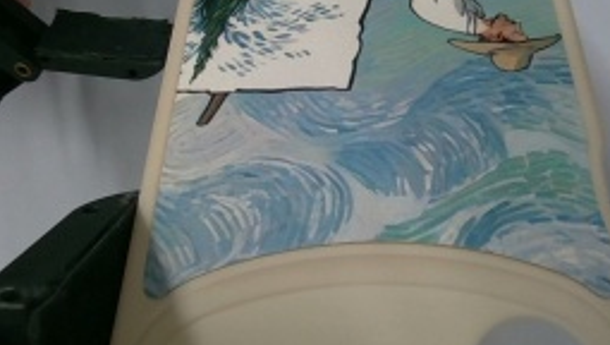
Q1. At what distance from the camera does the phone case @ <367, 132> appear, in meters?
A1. 0.077m or so.

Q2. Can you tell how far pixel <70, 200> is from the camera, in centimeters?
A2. It's 21.0cm away.

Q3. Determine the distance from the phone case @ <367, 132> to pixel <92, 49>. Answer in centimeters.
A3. It comes to 11.8cm.

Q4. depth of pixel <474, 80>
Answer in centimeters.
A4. It's about 7.9cm away.

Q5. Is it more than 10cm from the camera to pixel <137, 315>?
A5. No

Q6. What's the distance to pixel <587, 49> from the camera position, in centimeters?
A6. Estimated at 19.0cm.

